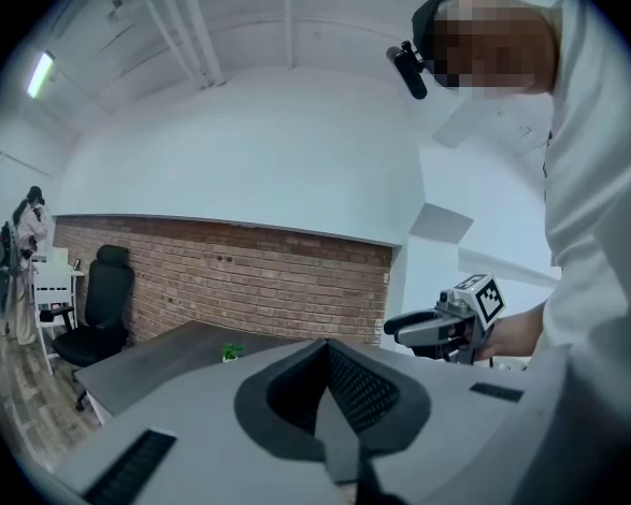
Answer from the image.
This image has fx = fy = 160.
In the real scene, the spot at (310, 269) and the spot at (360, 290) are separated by 35.5 cm, point to point.
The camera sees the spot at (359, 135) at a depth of 97.5 cm.
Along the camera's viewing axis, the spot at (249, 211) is 89.1 cm out.
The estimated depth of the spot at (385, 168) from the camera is 95.4 cm.
